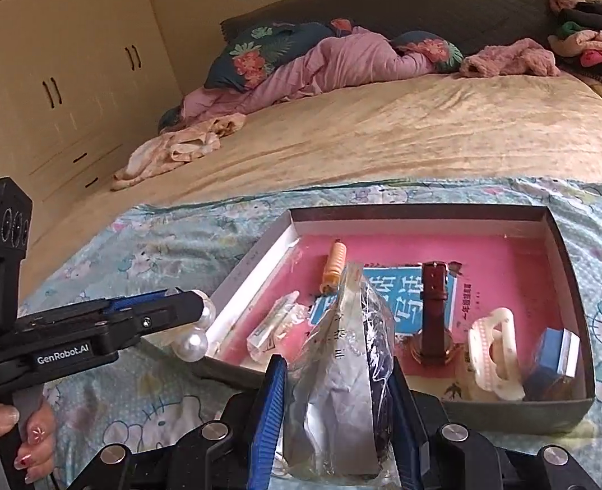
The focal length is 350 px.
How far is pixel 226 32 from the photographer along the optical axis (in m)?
2.126

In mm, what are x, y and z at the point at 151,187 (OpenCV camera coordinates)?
(-448, -177, 952)

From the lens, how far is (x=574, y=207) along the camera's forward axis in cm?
31.5

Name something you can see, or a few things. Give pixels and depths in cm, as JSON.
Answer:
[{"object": "blue box", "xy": [556, 356], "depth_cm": 14.8}, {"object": "cream clip", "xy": [494, 356], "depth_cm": 18.3}]

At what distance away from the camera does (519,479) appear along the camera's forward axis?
0.176 ft

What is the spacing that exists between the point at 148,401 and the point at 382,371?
26.6cm

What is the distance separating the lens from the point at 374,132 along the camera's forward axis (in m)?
0.734

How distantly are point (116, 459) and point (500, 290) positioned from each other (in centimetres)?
29.4

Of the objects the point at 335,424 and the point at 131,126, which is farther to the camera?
the point at 131,126

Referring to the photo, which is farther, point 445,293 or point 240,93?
point 240,93

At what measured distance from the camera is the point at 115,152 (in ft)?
7.425

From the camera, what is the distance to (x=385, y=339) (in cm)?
10.3

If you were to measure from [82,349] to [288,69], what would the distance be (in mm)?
1549

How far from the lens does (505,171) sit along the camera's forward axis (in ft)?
1.462

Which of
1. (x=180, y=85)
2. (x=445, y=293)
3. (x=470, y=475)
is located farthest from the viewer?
(x=180, y=85)

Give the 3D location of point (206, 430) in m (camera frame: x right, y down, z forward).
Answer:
(-0.025, 0.046, 0.075)

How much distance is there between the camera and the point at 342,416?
0.301ft

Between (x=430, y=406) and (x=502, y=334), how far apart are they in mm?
146
